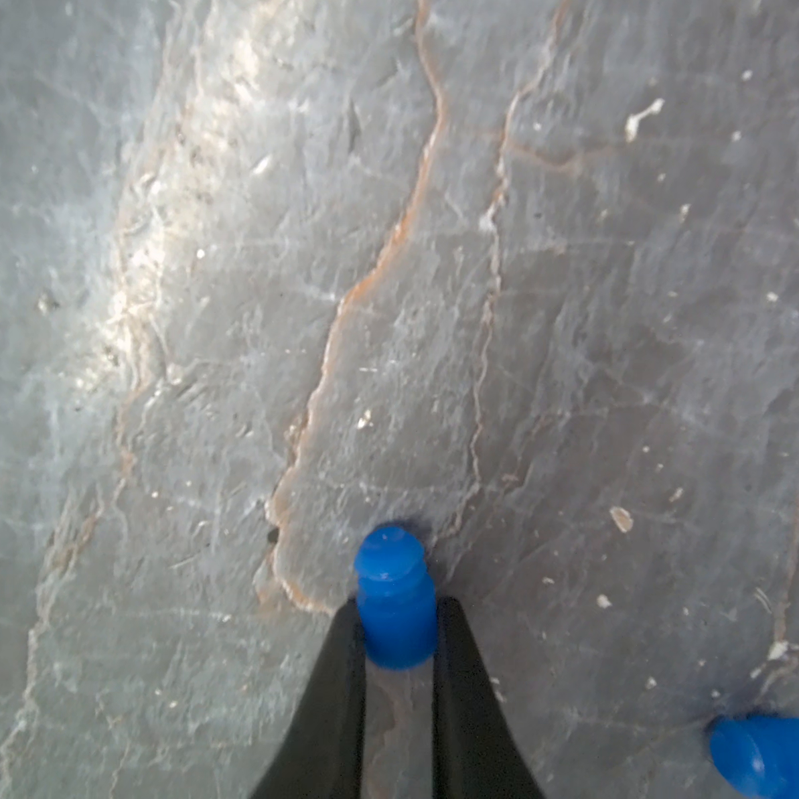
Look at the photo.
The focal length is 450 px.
Q1. What's the minimum gripper opening that fits around the blue stopper?
A1. approximately 0.015 m

